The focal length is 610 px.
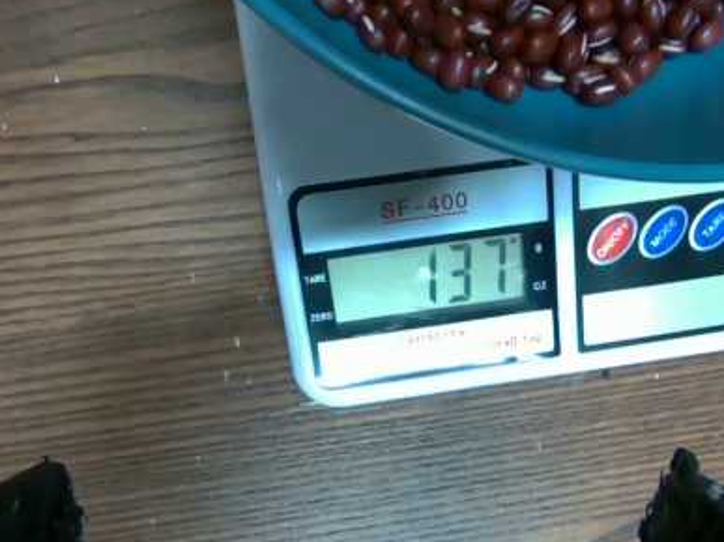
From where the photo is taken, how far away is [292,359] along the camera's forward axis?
0.167m

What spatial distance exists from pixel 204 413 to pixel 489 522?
9.5cm

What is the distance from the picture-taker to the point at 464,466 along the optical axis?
0.615ft

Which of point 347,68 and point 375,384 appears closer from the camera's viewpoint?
point 347,68

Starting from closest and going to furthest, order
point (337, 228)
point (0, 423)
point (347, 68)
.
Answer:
point (347, 68), point (337, 228), point (0, 423)

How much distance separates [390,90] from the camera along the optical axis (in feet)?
0.238

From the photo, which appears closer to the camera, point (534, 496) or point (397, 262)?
point (397, 262)

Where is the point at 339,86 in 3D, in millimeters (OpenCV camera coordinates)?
(-5, -46, 152)

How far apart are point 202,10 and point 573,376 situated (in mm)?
152

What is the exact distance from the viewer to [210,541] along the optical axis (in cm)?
18.6

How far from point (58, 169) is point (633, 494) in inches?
7.88

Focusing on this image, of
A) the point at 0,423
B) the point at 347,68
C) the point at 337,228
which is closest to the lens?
the point at 347,68

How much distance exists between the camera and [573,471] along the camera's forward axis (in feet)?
0.621

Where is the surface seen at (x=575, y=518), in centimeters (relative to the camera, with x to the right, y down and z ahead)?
(6.9, 8.0, 19.1)

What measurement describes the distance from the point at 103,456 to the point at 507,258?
5.19 inches

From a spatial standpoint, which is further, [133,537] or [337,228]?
[133,537]

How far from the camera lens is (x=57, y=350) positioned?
0.177 m

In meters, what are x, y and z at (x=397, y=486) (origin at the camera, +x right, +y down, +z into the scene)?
(0.011, 0.067, 0.187)

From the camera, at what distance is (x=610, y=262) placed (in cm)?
16.4

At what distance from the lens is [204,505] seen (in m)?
0.185

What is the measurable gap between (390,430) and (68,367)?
0.097 meters

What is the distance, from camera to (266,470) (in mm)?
184
